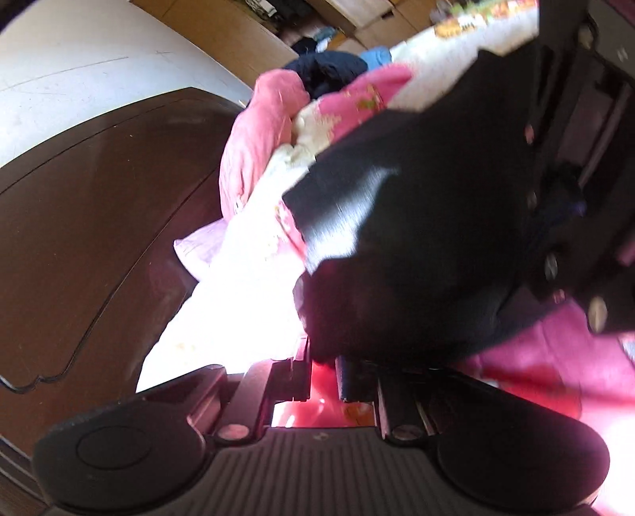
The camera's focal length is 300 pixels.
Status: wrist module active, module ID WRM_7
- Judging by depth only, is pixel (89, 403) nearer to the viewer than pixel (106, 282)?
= yes
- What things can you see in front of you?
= Dark wooden headboard, bedding, black item, cardboard boxes
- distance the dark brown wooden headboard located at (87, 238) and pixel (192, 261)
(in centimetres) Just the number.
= 20.2
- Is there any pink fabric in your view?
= Yes, there is pink fabric in view.
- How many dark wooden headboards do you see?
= I see one dark wooden headboard.
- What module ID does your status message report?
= WRM_7
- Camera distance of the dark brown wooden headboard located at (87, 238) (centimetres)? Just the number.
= 38.0
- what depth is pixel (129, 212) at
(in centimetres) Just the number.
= 47.8
